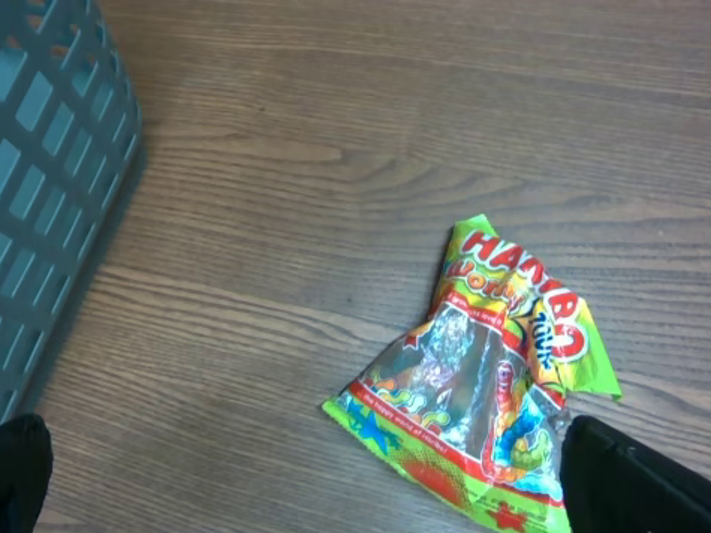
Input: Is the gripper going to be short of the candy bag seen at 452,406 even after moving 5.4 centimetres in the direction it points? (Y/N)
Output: Y
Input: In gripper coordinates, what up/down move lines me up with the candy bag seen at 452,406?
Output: Down 0.110 metres
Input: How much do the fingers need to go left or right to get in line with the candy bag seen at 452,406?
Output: Right 0.084 metres
